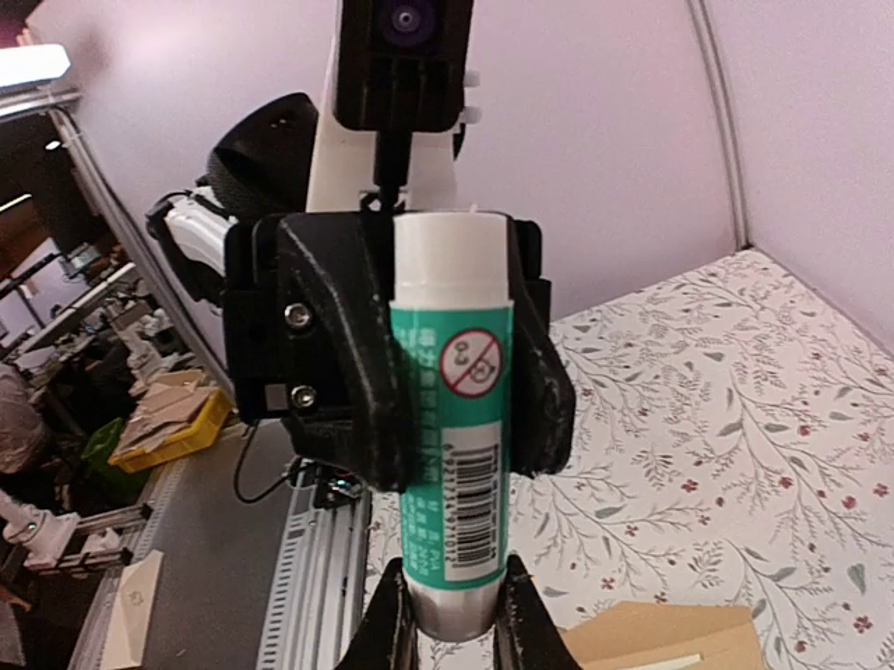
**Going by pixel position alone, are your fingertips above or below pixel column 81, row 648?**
above

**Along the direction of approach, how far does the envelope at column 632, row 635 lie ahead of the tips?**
4.9 inches

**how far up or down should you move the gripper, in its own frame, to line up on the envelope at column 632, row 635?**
down: 11.3 inches

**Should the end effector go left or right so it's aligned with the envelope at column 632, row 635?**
right

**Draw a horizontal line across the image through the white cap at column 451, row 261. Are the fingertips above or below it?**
below

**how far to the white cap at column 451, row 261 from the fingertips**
2.7 inches

